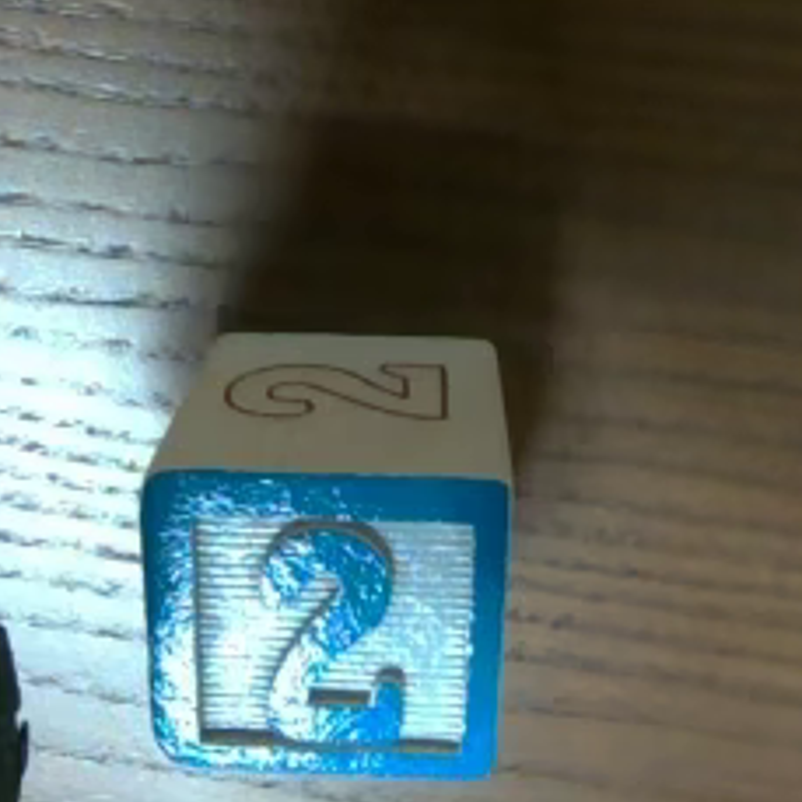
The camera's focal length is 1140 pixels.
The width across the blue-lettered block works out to 3 centimetres.
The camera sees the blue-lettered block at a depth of 9 centimetres.
